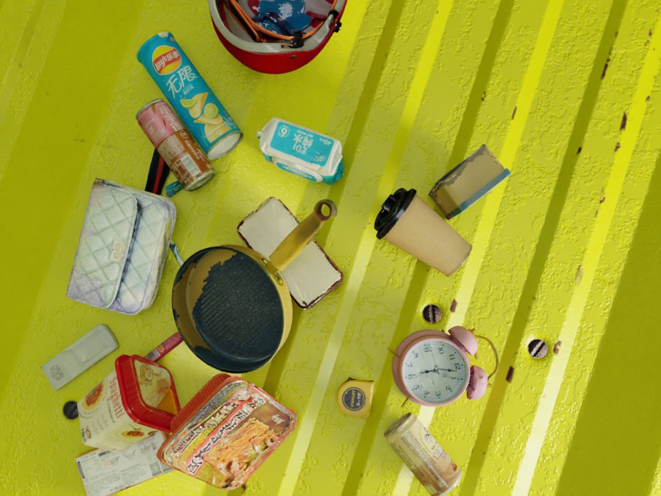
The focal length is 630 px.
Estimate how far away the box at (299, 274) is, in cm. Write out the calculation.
Edge pixels: (253, 211), (326, 295)
Physical size across the line of sight ≈ 17.0 cm
Apparent size = √((326 − 253)² + (295 − 211)²) = 111 px
Depth = focal length × physical size / apparent size = 630 × 17.0 / 111 = 96.5 cm
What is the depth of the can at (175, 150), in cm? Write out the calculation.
Edge pixels: (146, 104), (203, 186)
Physical size across the line of sight ≈ 15.8 cm
Apparent size = √((203 − 146)² + (186 − 104)²) = 100 px
Depth = focal length × physical size / apparent size = 630 × 15.8 / 100 = 99.5 cm
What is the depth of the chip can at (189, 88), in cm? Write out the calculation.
Edge pixels: (148, 38), (230, 151)
Physical size across the line of sight ≈ 22.4 cm
Apparent size = √((230 − 148)² + (151 − 38)²) = 140 px
Depth = focal length × physical size / apparent size = 630 × 22.4 / 140 = 100.8 cm
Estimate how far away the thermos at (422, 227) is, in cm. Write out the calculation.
Edge pixels: (381, 206), (469, 254)
Physical size across the line of sight ≈ 15.2 cm
Apparent size = √((469 − 381)² + (254 − 206)²) = 100 px
Depth = focal length × physical size / apparent size = 630 × 15.2 / 100 = 95.8 cm
